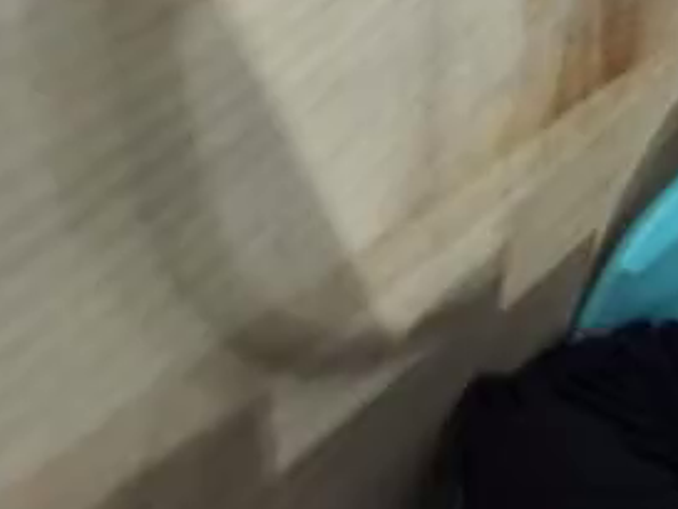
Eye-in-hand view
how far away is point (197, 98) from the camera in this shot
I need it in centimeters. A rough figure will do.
8cm

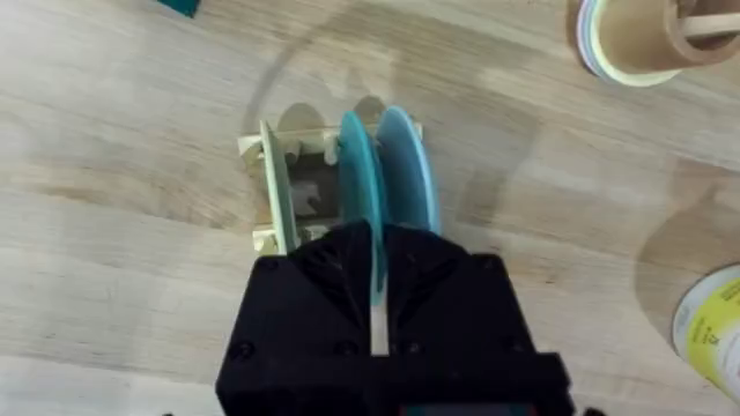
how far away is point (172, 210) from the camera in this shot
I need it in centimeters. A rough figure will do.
31cm

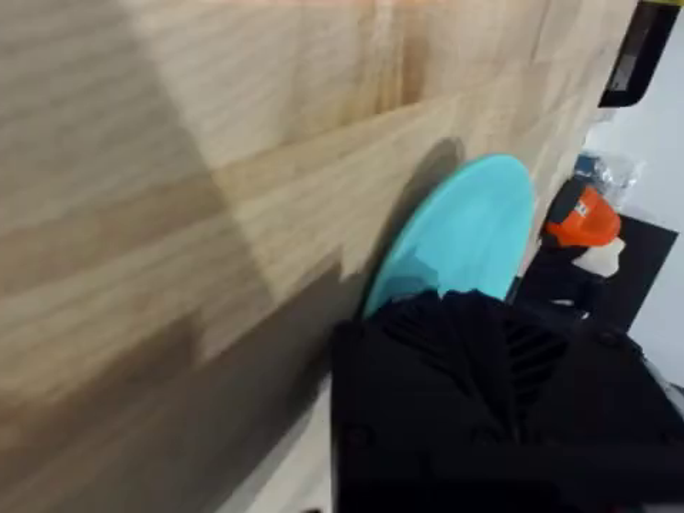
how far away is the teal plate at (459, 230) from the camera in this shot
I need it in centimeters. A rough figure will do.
20cm

